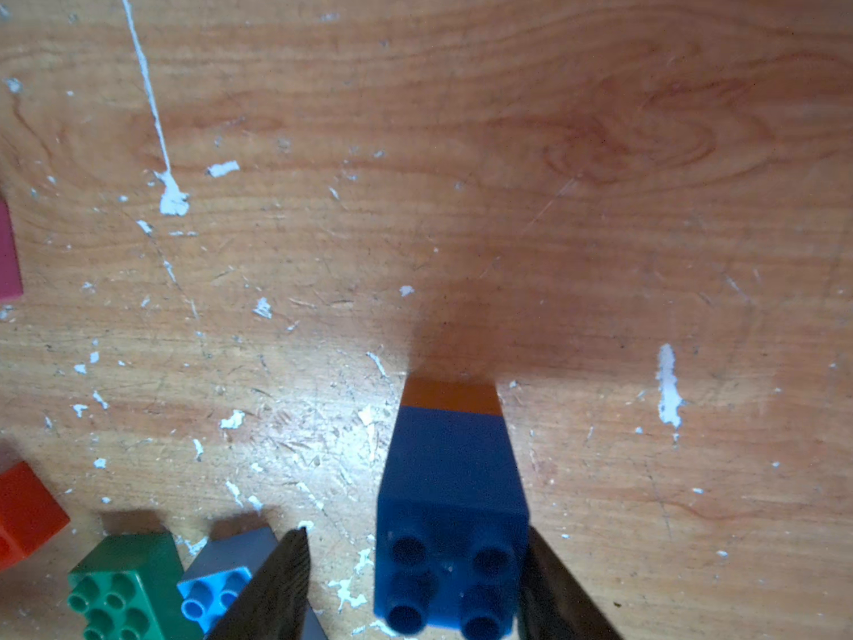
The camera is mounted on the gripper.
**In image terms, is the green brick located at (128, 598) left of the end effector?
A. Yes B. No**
A.

